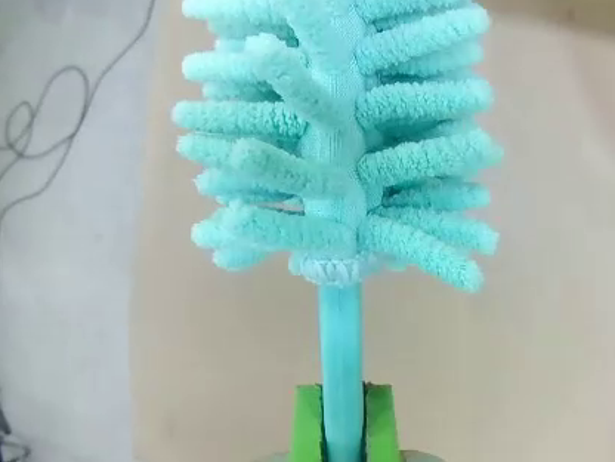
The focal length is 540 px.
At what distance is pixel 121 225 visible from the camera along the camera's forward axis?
144.6 cm

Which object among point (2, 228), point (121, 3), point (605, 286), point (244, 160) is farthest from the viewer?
point (2, 228)

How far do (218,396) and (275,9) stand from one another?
38.6cm

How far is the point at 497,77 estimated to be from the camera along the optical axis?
35.7 cm

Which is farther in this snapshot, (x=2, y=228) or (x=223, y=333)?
(x=2, y=228)

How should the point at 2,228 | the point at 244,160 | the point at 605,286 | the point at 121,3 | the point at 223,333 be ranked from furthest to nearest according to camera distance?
the point at 2,228
the point at 121,3
the point at 223,333
the point at 605,286
the point at 244,160

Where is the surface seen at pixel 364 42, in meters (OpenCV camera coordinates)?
(0.011, -0.038, 0.103)

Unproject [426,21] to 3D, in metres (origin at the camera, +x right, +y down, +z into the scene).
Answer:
(0.023, -0.043, 0.103)

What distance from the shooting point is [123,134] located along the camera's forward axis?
1418 mm

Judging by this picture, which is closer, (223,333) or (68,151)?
(223,333)

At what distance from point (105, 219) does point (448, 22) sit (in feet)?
4.863

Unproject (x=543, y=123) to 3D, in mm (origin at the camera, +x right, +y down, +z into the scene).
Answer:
(165, -79, 352)

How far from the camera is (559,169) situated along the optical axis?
352 millimetres

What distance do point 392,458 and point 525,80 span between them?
1.043 feet

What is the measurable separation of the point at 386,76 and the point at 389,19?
0.012m

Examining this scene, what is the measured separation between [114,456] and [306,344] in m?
1.442

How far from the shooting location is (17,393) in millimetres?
1627

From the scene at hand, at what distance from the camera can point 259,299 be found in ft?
1.365

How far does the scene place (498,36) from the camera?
0.353m

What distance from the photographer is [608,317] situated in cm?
35.1

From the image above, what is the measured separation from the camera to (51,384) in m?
1.580

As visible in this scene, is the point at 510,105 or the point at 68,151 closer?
the point at 510,105

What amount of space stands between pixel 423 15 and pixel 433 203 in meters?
0.040
